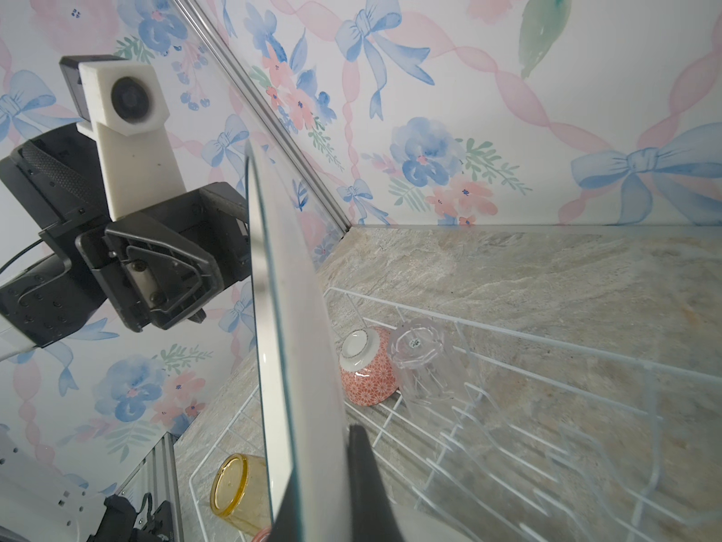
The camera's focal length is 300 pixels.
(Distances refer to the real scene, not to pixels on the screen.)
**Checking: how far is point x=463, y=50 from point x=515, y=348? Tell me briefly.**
Roughly 371 millimetres.

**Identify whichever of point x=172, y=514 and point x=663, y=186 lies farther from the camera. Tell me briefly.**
I think point x=172, y=514.

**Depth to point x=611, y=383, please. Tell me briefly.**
Its depth is about 326 millimetres.

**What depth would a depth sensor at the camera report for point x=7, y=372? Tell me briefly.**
The depth is 536 millimetres.

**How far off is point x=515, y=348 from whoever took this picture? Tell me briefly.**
Estimated at 401 millimetres.

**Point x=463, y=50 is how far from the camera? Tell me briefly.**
It's about 419 millimetres away.

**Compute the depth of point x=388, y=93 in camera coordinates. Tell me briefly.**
I'd say 535 millimetres.

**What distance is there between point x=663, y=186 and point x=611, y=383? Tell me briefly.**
roughly 238 millimetres

